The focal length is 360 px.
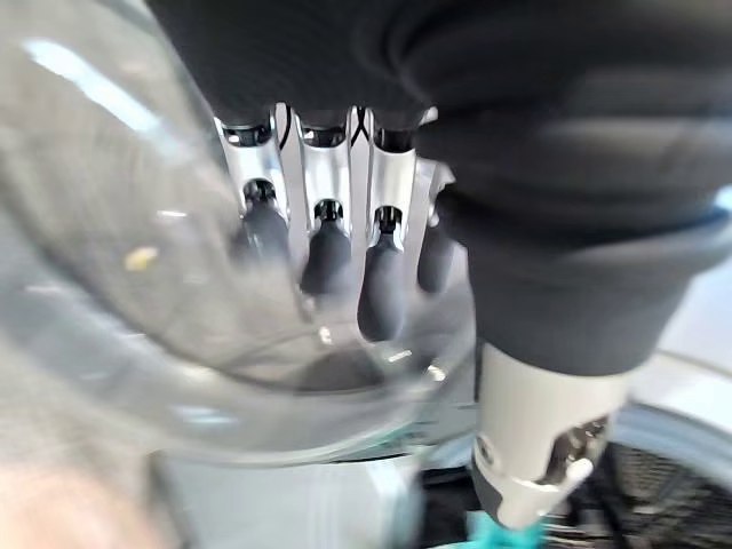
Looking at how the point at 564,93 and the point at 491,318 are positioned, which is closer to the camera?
the point at 564,93

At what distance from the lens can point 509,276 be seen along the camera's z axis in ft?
0.242

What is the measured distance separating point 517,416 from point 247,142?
0.375ft

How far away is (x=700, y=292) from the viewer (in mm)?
253

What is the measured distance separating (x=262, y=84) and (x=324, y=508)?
0.399 meters

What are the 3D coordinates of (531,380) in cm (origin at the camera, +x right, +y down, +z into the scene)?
(3.9, 2.1, 8.7)

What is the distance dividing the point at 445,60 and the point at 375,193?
0.083 m

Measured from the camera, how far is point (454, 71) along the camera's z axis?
2.18 inches

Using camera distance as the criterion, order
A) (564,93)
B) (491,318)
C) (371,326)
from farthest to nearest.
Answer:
(371,326)
(491,318)
(564,93)

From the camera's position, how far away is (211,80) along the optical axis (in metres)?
0.076

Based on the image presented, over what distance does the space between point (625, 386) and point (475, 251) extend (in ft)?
0.168

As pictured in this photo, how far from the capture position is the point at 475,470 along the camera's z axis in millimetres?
117

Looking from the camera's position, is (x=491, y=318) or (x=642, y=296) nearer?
(x=642, y=296)

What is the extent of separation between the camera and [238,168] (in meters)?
0.125

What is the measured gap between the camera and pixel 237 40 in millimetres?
63

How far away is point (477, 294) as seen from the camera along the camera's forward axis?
82 mm

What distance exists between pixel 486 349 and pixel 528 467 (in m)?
0.039

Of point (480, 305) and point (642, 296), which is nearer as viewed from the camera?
point (642, 296)

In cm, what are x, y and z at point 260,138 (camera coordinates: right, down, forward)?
(-3.6, -5.1, 11.5)

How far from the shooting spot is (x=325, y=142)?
0.129 meters

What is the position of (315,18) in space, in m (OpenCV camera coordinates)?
(-0.009, -0.045, 0.058)

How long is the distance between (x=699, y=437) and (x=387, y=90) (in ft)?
1.105

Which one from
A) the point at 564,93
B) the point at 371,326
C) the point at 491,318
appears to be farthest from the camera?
the point at 371,326
